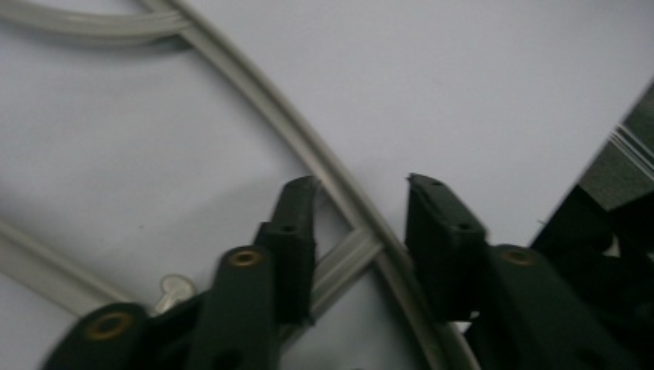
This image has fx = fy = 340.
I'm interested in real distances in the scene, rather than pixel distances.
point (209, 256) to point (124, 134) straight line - 4.4 centimeters
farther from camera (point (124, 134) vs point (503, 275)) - point (124, 134)
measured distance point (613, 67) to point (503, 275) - 17.4 centimeters
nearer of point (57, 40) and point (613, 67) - point (57, 40)
